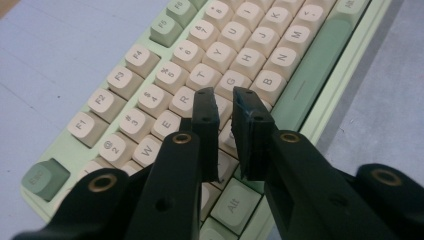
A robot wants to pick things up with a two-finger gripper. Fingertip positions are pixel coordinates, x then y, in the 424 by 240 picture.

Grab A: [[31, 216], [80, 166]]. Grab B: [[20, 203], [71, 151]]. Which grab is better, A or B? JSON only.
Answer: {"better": "B", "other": "slips"}

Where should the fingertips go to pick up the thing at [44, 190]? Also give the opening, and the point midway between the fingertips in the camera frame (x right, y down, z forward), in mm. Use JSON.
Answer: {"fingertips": [[17, 199], [77, 159]], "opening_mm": 42, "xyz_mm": [-99, 35, 130]}

